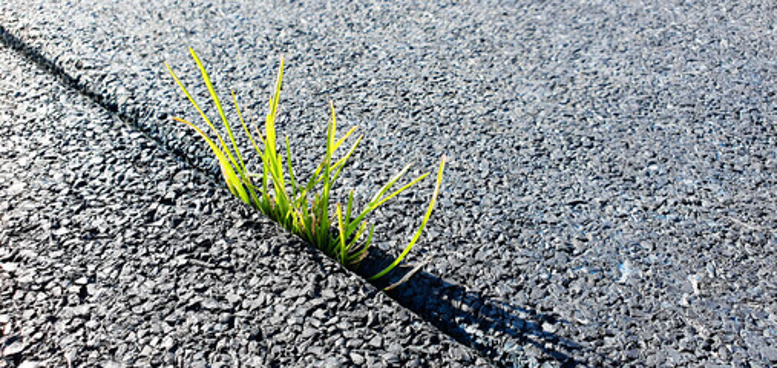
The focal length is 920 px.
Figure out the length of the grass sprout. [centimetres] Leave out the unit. 16.9
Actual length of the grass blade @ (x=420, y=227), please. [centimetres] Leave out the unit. 6.9
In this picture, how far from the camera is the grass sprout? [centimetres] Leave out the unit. 53.8
